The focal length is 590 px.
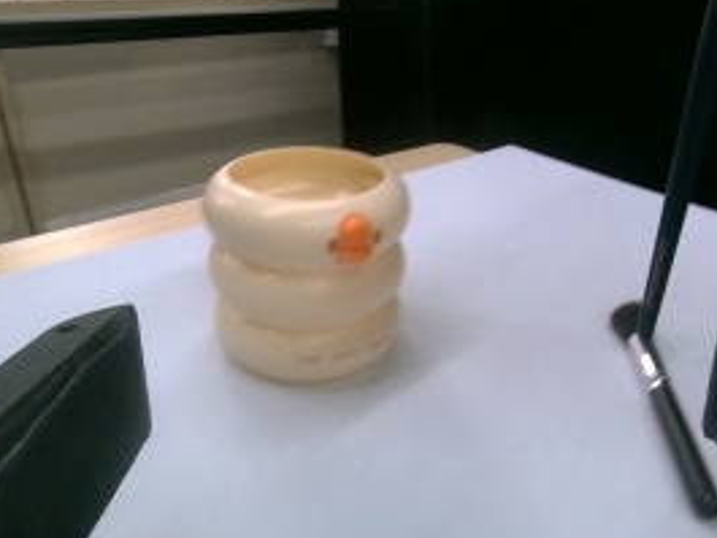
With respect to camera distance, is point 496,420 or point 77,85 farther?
point 77,85

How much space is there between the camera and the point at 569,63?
1.146 m

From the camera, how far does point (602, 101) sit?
1.105m

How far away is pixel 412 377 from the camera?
30.9cm

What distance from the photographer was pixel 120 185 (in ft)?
5.159

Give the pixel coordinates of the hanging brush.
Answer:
[685, 152]

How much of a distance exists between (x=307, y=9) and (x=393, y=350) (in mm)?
1160

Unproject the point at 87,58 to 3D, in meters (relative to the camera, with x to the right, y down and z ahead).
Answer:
(-0.642, -0.500, 1.410)

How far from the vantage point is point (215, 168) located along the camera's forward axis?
1.740 meters

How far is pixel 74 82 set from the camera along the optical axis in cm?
141.1

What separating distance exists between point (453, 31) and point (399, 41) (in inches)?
5.20

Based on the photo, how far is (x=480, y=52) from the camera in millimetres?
1354

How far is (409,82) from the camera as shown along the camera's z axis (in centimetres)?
151.7

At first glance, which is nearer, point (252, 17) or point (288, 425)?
point (288, 425)

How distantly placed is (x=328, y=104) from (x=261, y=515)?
181.0 centimetres

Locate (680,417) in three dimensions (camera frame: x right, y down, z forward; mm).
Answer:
(152, 70, 272)

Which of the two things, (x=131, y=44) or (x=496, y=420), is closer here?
(x=496, y=420)

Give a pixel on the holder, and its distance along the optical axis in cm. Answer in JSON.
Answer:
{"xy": [307, 258], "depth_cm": 25.8}

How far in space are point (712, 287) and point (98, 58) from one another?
1.442 metres
